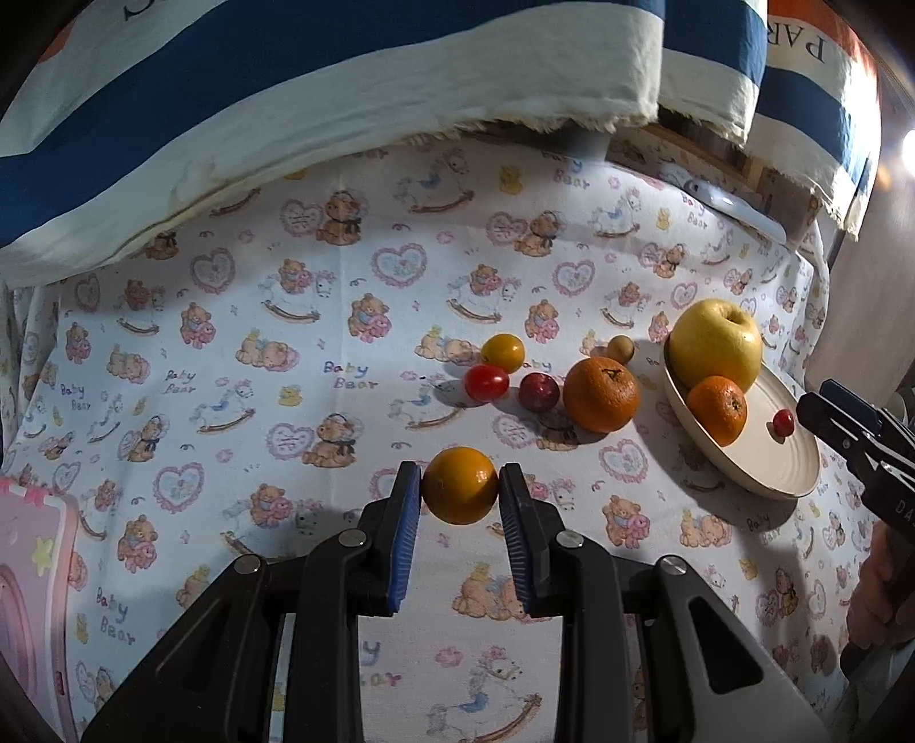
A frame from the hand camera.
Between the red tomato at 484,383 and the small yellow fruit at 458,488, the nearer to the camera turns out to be the small yellow fruit.
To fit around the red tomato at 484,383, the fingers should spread 28 mm.
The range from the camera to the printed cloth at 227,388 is 199 mm.
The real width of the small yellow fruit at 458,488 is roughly 25 mm.
